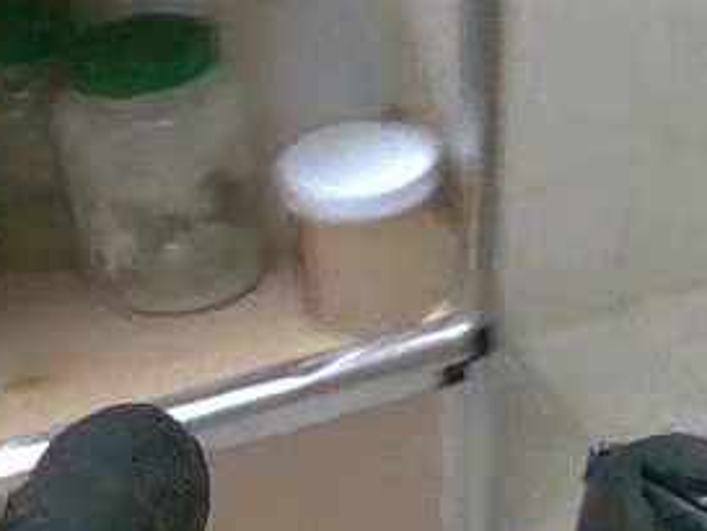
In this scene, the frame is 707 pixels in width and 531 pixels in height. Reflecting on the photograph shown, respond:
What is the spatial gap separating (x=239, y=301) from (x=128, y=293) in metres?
0.096

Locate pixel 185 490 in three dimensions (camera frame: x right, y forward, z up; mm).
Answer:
(-15, 91, -20)

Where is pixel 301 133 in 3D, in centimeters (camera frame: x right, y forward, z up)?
(-4.3, 88.3, 10.6)

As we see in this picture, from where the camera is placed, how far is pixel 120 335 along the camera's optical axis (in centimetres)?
87.0

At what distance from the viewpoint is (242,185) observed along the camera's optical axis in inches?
34.27

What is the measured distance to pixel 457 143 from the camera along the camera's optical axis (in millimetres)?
816

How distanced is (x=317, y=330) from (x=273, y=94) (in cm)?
19.4

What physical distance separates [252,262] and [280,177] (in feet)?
0.328

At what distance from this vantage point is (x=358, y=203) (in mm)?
791

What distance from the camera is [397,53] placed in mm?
876

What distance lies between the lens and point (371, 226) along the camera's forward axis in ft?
2.622

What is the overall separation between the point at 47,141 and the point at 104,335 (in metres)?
0.175

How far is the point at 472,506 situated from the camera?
36.74 inches

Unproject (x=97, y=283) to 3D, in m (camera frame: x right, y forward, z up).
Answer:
(-0.226, 0.923, -0.017)

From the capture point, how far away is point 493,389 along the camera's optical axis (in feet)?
2.877

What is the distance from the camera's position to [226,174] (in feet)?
2.817
